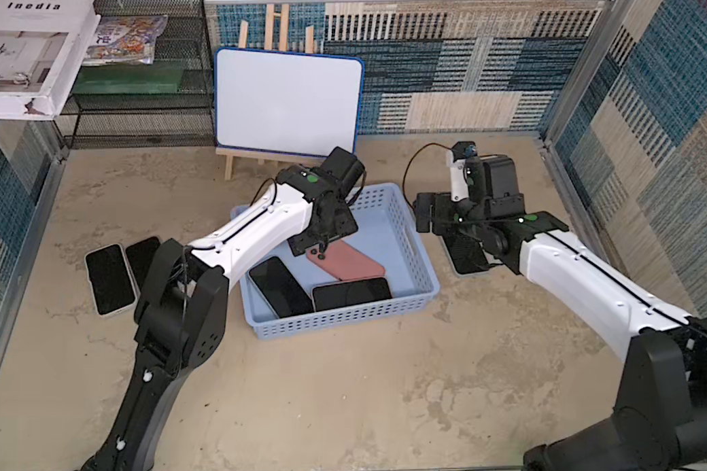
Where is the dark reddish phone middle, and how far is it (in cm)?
(463, 262), 101.2 cm
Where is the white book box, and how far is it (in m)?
(22, 54), 0.767 m
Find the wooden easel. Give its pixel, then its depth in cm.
(282, 15), 98.7 cm
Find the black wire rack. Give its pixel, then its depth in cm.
(165, 101), 117.1 cm
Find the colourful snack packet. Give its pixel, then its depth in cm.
(124, 38), 86.5 cm
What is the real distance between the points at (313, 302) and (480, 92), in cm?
63.0
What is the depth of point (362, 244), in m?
1.039
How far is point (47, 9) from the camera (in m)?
0.847
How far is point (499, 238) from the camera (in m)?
0.648
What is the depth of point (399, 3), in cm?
100.3
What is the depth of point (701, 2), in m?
0.814
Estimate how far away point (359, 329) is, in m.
0.921
